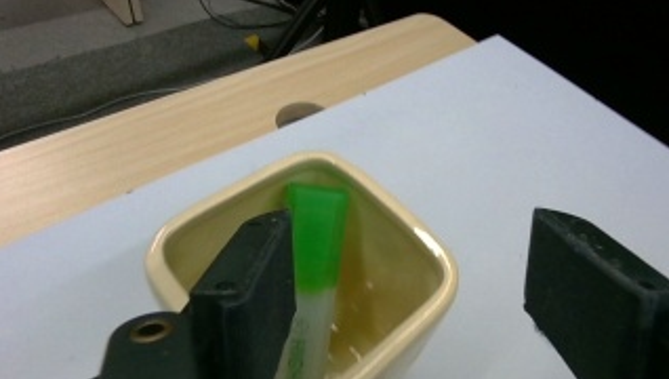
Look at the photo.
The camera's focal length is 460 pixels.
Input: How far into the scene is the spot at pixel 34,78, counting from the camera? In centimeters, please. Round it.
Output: 137 centimeters
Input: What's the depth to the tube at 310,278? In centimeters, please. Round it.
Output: 17 centimeters
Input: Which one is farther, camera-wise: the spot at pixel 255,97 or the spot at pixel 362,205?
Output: the spot at pixel 255,97
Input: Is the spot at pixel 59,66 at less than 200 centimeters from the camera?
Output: yes
